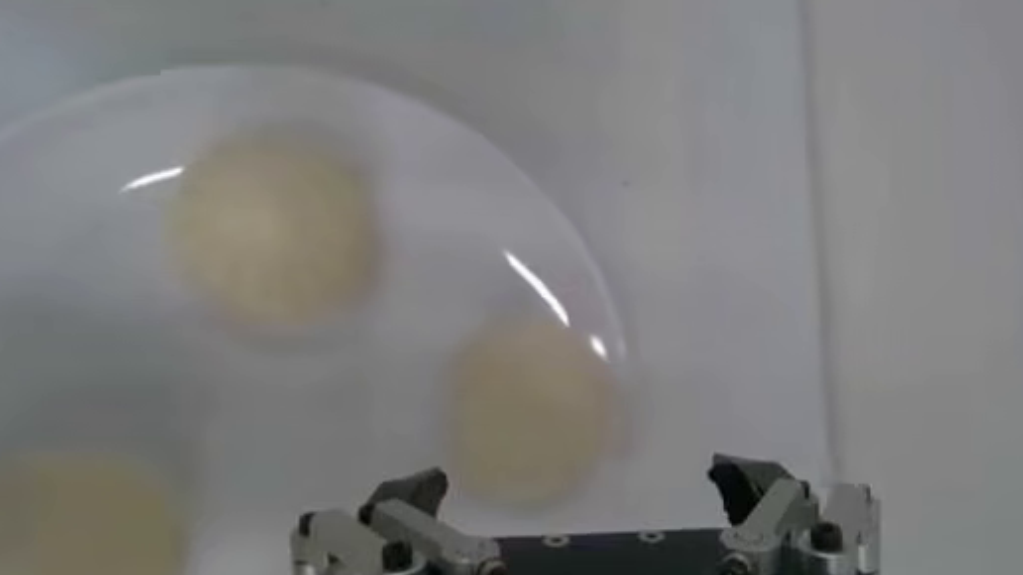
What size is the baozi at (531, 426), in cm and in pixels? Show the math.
Physical size: about 9.7 cm
Endpoints: (531, 318), (531, 508)
Size in the image = 508 - 318 = 190 px
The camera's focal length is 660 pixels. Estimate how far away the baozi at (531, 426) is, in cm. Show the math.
Distance = focal length * physical size / size in the image = 660 * 9.7 / 190 = 33.7 cm
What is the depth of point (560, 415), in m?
0.344
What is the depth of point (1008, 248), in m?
0.549
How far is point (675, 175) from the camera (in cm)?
41.1
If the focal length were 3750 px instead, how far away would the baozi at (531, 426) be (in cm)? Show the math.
Distance = focal length * physical size / size in the image = 3750 * 9.7 / 190 = 191.4 cm
